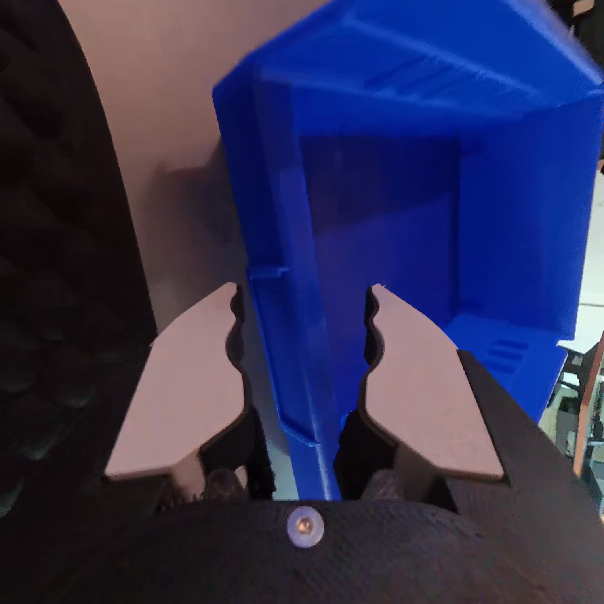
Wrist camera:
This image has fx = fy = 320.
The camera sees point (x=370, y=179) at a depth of 21.8 cm.
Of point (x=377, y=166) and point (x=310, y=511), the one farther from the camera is point (x=377, y=166).
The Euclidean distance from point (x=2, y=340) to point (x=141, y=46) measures 10.9 cm.
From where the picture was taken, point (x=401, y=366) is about 8.5 cm away.
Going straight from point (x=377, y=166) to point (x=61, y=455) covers 22.4 cm.
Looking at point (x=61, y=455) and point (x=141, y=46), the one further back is point (x=141, y=46).
